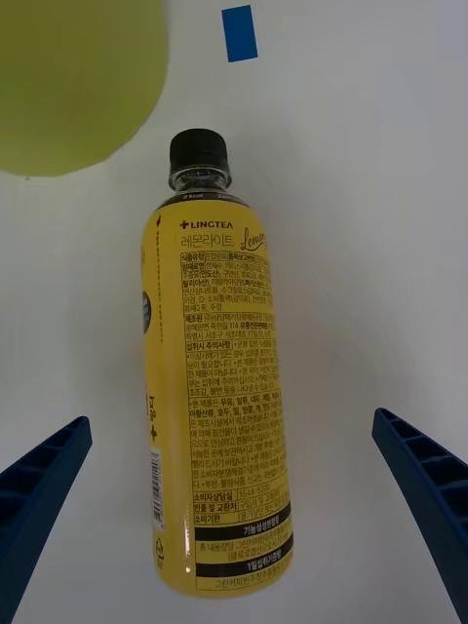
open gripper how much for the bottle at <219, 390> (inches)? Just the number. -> 2.3
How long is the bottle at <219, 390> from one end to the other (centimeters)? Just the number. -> 20.4
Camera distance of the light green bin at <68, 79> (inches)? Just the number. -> 6.9
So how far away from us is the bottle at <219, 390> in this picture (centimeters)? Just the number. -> 15.4
